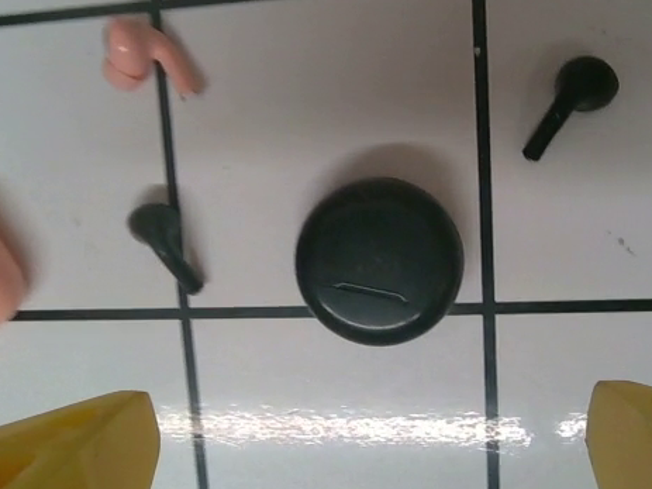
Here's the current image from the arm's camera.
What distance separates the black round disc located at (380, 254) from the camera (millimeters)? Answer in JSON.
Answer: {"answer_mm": 159}
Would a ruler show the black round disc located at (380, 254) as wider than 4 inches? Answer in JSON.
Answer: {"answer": false}
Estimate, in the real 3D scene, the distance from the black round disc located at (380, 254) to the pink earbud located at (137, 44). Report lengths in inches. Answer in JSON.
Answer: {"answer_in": 3.8}
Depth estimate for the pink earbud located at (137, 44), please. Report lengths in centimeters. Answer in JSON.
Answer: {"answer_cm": 16.5}
